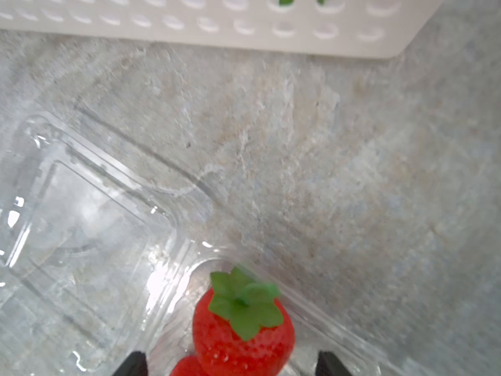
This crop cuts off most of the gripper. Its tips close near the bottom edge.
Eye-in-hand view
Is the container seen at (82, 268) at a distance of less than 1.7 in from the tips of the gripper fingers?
No

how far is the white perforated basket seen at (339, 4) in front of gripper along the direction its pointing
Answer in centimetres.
The white perforated basket seen at (339, 4) is 4.0 cm ahead.

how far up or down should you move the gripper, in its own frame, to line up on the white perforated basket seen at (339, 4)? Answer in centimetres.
The TCP, moving up or down in the gripper's own frame to center on the white perforated basket seen at (339, 4), needs to go 10.1 cm up.

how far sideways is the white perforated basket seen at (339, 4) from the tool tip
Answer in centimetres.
Just about 3.1 cm right.

